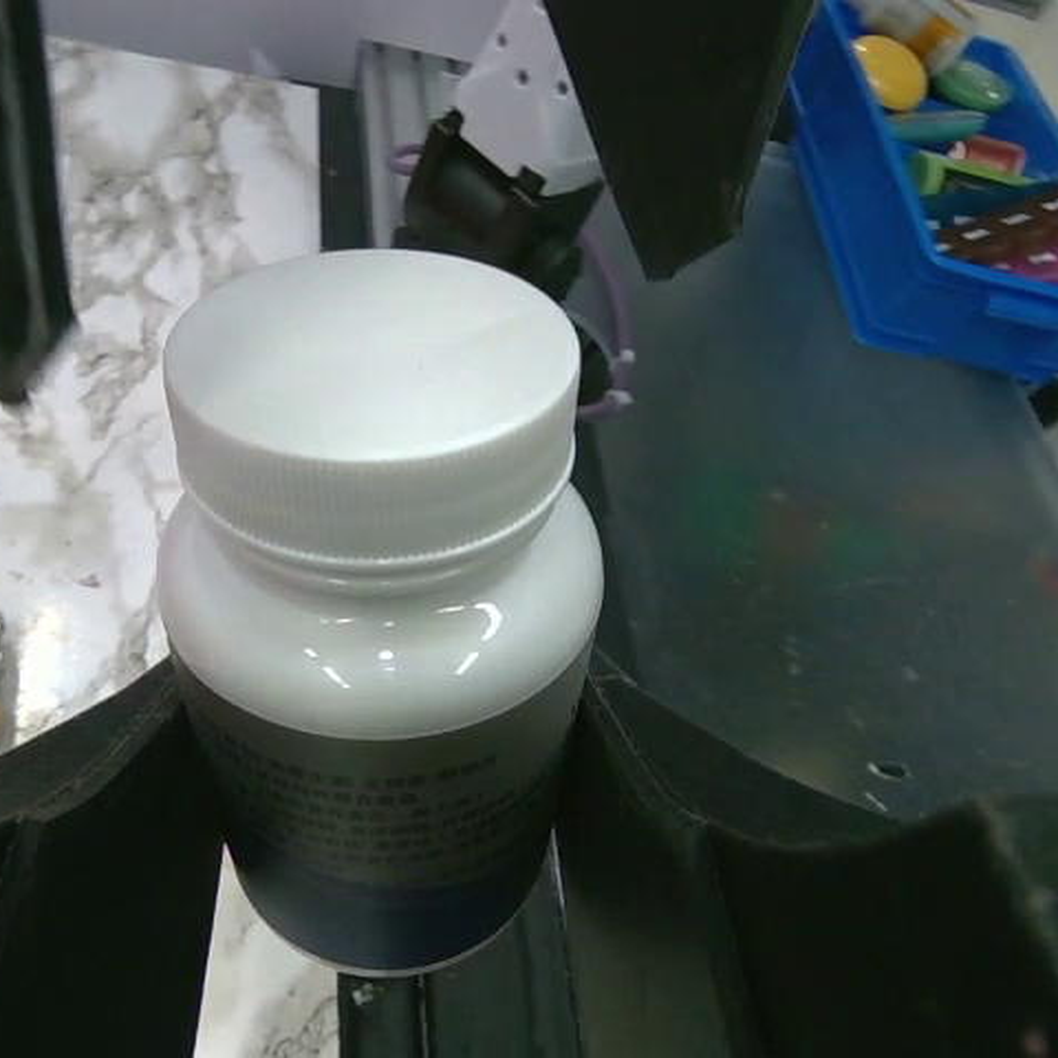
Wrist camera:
- What's the depth to the white cap near (373, 402)? Use centimetres. Round it.
- ~7 centimetres
- Test: the pill bottle near (378, 567) width greater than 2.2 centimetres?
- yep
- Does the white cap near (373, 402) measure wider than 2 centimetres across?
- yep
